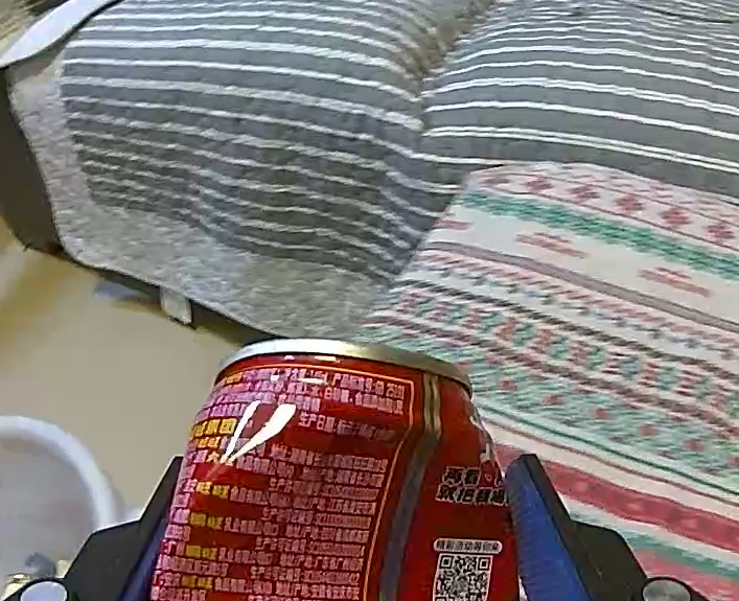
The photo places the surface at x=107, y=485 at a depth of 26.6 centimeters.
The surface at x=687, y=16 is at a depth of 48.8 centimeters.
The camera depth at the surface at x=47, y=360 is 78.1 centimeters.
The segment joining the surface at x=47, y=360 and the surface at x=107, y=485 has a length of 60.1 centimeters.
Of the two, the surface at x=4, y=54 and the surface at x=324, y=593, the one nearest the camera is the surface at x=324, y=593.
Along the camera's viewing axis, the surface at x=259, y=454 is 8.7 centimeters out.
